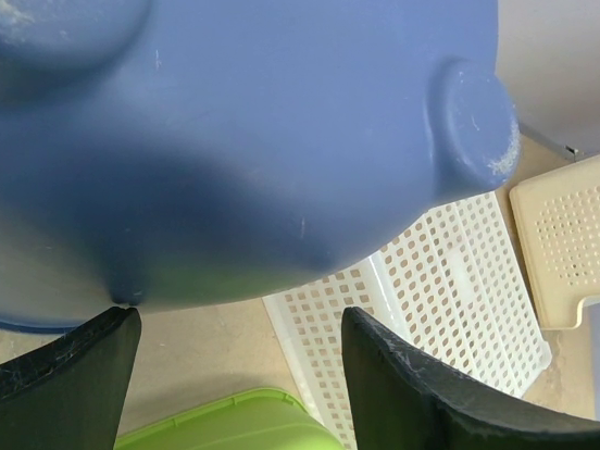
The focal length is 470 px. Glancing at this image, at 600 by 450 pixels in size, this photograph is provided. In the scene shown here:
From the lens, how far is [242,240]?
0.332 feet

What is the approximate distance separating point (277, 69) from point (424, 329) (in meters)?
0.318

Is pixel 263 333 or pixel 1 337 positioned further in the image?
pixel 263 333

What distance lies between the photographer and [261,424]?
32.8 centimetres

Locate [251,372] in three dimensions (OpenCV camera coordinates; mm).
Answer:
(-41, 123, 384)

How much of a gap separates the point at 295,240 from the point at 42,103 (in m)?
0.057

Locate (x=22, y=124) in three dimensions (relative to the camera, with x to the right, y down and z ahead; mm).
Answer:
(-48, -17, 77)

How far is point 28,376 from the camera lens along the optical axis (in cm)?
8.1

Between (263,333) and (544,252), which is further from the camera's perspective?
(544,252)

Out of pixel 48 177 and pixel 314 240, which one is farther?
pixel 314 240

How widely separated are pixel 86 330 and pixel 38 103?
0.059 metres

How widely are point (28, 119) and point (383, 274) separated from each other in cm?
30.0

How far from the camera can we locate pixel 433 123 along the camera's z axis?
119mm

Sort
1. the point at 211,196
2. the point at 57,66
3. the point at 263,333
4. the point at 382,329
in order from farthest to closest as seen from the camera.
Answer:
1. the point at 263,333
2. the point at 382,329
3. the point at 211,196
4. the point at 57,66

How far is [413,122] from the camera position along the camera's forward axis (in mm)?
116

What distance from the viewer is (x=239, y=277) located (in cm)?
11.5

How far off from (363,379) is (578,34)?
0.590 m

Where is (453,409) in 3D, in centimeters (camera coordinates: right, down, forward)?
(2.3, 2.8, 7.2)

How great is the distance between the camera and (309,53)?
0.098 meters

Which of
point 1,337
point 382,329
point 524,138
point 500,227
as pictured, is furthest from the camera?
point 524,138

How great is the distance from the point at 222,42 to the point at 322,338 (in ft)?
1.104

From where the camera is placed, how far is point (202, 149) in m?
0.086

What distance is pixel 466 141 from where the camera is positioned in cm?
12.1
